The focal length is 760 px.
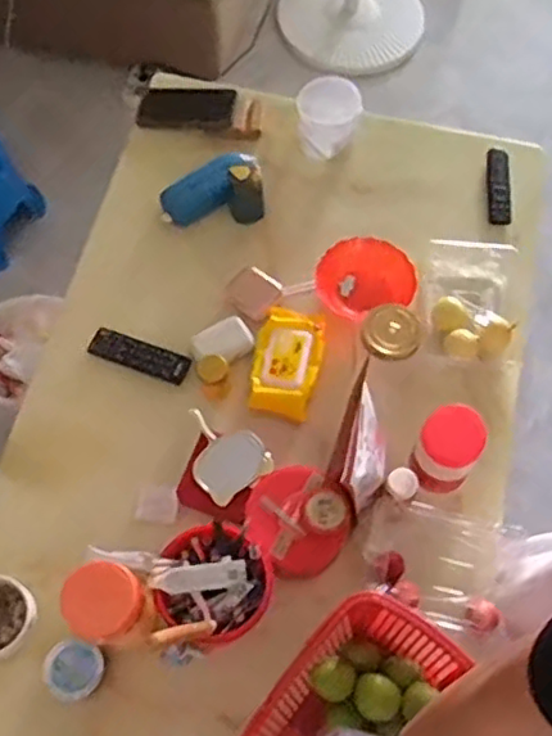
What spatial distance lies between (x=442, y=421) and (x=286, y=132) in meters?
0.61

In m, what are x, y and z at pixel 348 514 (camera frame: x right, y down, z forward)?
(0.090, 0.181, 0.926)

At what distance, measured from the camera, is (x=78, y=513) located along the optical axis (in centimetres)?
101.8

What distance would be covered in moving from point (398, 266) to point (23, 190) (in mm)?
904

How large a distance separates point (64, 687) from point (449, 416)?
1.843ft

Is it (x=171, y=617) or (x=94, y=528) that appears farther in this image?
(x=94, y=528)

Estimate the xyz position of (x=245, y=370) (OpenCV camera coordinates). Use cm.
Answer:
(-4.2, 0.5, 109.3)

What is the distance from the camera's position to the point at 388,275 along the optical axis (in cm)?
115.0

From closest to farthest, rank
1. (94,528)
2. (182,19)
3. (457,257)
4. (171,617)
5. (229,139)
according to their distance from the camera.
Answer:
(171,617), (94,528), (457,257), (229,139), (182,19)

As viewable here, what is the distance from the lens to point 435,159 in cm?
125.1

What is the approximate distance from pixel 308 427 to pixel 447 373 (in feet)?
0.69

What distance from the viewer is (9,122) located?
1.93 metres

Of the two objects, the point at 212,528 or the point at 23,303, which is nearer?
the point at 212,528

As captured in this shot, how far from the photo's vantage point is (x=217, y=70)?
186.9cm

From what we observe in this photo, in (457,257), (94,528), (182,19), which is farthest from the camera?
(182,19)

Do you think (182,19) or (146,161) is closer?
(146,161)

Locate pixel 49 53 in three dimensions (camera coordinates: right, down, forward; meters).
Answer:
(-0.529, -0.733, 1.894)

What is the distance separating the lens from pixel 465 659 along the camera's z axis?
81.3 cm

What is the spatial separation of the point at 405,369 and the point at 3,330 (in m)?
0.78

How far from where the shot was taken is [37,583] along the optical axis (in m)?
0.97

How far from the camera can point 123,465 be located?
1052 millimetres

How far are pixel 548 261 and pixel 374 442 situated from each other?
2.944ft

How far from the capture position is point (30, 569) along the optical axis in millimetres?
972
